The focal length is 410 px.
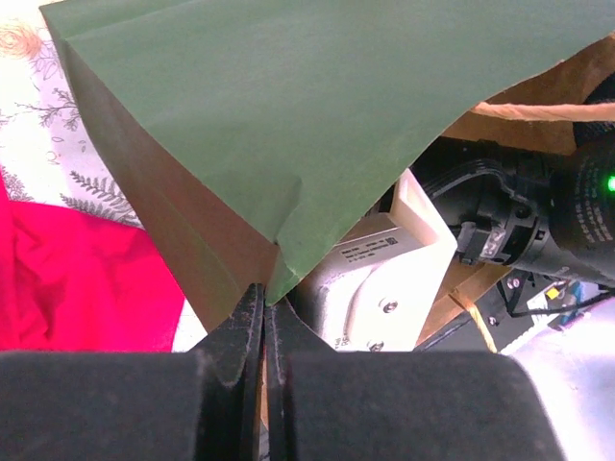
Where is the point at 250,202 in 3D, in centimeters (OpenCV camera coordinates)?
(-1.8, -0.9, 12.5)

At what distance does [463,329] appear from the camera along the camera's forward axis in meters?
0.488

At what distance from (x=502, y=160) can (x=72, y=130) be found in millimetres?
303

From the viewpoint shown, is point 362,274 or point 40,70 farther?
point 40,70

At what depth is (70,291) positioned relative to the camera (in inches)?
11.49

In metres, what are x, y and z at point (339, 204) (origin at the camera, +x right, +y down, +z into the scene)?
(0.009, -0.007, 0.118)

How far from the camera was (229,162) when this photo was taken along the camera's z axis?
0.438 feet

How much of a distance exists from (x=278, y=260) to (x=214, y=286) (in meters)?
0.052

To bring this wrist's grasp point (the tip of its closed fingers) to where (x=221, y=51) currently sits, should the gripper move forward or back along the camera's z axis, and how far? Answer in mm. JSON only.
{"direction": "forward", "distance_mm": 22}

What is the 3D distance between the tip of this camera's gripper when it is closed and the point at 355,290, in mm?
39

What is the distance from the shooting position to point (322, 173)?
0.126m

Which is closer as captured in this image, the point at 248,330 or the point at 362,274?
the point at 248,330

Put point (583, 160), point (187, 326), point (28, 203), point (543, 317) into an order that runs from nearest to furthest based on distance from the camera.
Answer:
point (583, 160) → point (28, 203) → point (187, 326) → point (543, 317)

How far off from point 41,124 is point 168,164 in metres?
0.229

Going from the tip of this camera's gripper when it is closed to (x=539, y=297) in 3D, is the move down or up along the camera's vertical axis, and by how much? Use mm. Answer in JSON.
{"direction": "down", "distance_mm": 66}

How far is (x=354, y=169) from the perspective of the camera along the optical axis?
12.5 cm

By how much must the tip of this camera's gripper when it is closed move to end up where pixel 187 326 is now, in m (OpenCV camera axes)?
(-0.089, 0.062, 0.199)

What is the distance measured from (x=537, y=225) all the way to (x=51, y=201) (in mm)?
320

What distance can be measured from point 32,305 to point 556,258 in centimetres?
32.1

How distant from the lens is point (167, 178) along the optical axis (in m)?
0.151

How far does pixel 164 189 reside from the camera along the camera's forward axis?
159 mm

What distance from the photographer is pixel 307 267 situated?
113 millimetres

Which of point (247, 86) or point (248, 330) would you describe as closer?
point (248, 330)

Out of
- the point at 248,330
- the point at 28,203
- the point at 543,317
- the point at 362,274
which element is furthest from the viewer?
the point at 543,317

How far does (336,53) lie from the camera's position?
0.515 feet

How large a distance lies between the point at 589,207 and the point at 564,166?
3.0cm

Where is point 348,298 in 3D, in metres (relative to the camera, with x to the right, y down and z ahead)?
(0.011, 0.020, 0.121)
